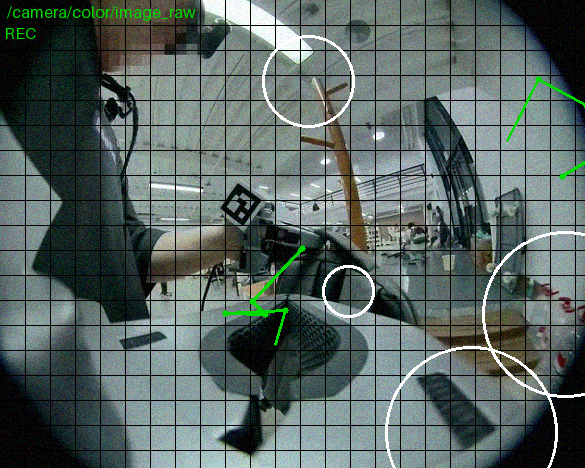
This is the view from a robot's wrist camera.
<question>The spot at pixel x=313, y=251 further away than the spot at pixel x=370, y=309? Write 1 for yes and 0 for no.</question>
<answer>1</answer>
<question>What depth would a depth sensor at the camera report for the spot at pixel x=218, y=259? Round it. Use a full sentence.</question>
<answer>Seen from the camera, the spot at pixel x=218, y=259 lies at a depth of 18 cm.</answer>
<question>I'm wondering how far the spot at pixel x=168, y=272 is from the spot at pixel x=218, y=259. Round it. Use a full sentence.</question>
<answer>The estimated distance from the spot at pixel x=168, y=272 to the spot at pixel x=218, y=259 is 7 cm.</answer>
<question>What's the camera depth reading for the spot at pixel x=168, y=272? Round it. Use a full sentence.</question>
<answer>The range from the camera to the spot at pixel x=168, y=272 is 14 cm.</answer>
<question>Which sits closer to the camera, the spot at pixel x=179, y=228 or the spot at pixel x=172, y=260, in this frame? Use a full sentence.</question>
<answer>Looking at the spot at pixel x=179, y=228 and the spot at pixel x=172, y=260, what sits nearer the lens is the spot at pixel x=172, y=260.</answer>
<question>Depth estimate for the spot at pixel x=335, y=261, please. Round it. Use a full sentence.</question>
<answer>The spot at pixel x=335, y=261 is at a depth of 16 cm.</answer>
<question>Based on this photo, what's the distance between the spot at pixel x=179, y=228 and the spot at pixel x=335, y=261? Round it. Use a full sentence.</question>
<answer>The spot at pixel x=179, y=228 and the spot at pixel x=335, y=261 sit about 620 cm from each other.</answer>
